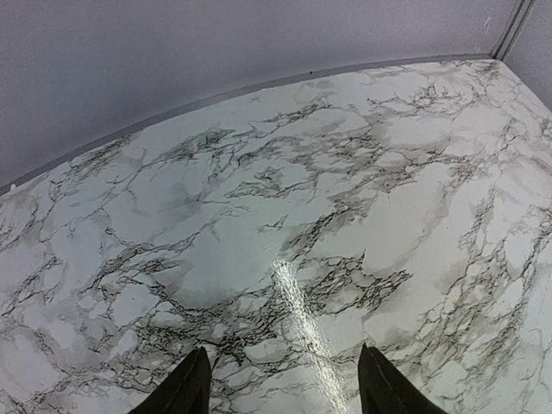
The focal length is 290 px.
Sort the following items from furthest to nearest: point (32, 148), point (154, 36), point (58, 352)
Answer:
point (32, 148) > point (154, 36) > point (58, 352)

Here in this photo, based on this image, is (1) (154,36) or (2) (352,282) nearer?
(2) (352,282)

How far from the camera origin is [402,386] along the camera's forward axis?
0.064 meters

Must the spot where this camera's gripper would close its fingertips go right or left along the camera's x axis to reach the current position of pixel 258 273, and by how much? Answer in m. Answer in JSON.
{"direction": "left", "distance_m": 0.024}

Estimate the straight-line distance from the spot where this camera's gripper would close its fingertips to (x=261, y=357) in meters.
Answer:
0.173

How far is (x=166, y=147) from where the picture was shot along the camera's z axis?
35.9 centimetres

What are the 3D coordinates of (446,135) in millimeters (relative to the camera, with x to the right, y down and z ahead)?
(242, -113, 371)

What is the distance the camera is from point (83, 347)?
240 mm

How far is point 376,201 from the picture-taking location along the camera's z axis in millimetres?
320

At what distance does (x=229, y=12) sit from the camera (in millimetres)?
312

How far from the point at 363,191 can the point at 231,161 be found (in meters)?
0.160

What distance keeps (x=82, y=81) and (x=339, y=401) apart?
479mm

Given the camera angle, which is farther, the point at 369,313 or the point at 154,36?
the point at 154,36

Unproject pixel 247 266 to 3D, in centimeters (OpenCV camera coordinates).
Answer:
(-3.3, 5.3, 28.6)

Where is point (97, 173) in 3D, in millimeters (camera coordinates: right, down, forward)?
(-250, -54, 342)

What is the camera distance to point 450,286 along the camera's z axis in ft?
0.891

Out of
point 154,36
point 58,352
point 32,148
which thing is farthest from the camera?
point 32,148

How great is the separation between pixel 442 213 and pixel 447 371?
0.180 m

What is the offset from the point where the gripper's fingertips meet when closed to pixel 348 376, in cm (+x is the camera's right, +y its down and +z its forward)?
(6.1, 9.7, 14.2)

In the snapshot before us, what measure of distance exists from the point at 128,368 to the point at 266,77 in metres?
0.433

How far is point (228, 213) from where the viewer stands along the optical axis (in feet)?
1.029

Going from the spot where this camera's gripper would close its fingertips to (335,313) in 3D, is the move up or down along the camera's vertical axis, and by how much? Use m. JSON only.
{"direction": "down", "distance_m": 0.042}

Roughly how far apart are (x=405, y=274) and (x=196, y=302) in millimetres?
214

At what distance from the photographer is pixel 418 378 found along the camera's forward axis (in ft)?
0.755

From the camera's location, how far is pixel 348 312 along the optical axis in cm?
26.4

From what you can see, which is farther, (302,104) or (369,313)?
(302,104)

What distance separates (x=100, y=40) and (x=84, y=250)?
25.9cm
